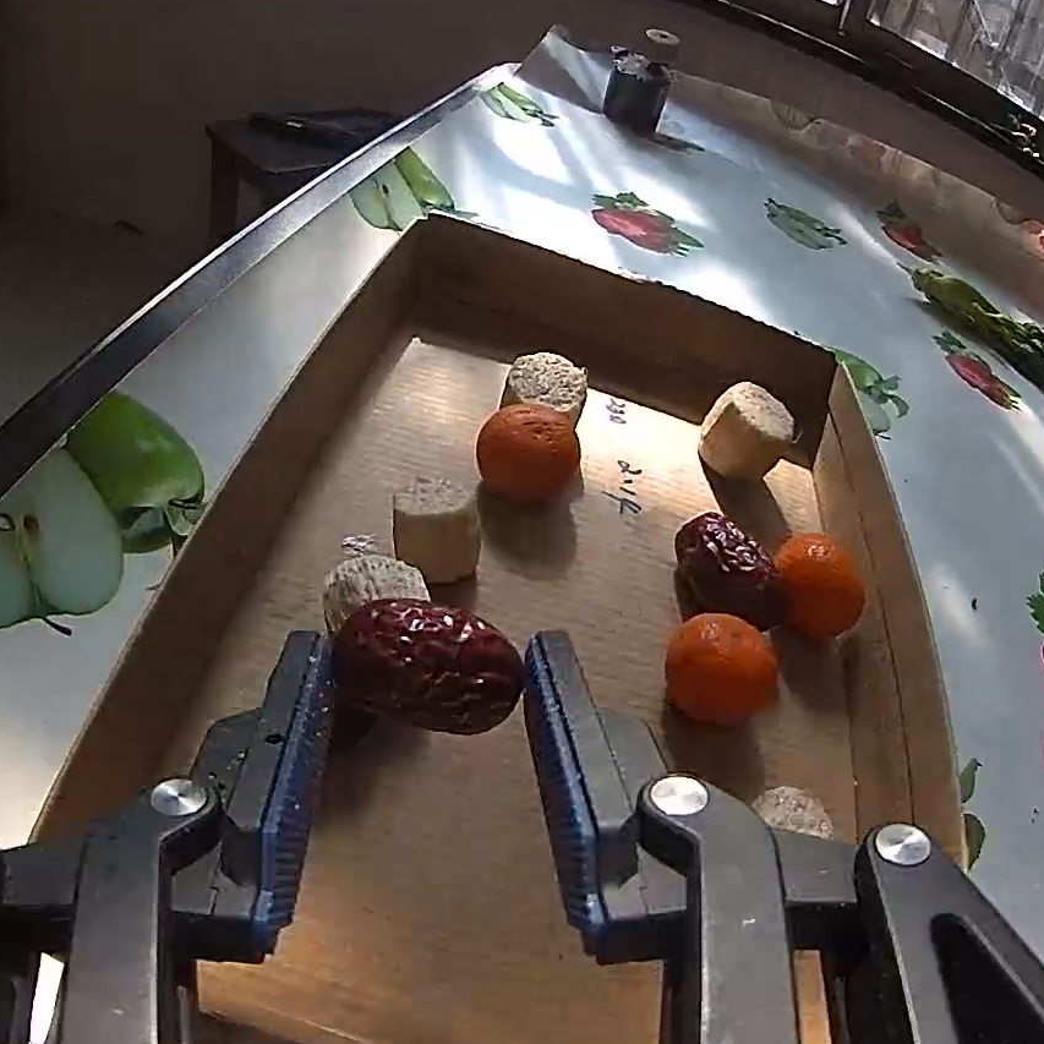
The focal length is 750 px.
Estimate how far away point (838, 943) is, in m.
0.061
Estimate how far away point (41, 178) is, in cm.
172.3
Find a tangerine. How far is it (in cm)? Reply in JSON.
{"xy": [721, 671], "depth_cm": 18.5}
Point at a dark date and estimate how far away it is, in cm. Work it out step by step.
Position in the image: (428, 666)
Endpoints: (413, 724), (442, 608)
Size in pixels = √((442 − 413)² + (724 − 608)²) = 120 px
Real size ≈ 2.0 cm
Depth = focal length × real size ÷ size in pixels = 750 × 2.0 ÷ 120 = 12.5 cm
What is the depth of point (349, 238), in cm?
33.4
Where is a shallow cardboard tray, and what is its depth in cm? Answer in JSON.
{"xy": [428, 958], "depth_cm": 14.1}
